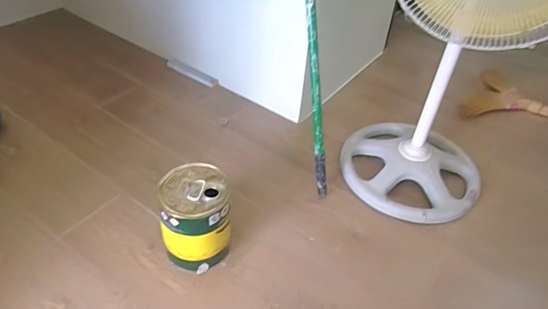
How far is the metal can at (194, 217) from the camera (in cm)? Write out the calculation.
Edge pixels: (191, 163), (198, 273)
Real size ≈ 26.5 cm
Size in the image = √((198 − 191)² + (273 − 163)²) = 110 px
Focal length ≈ 400 px
Distance = focal length × real size ÷ size in the image = 400 × 26.5 ÷ 110 = 96.4 cm
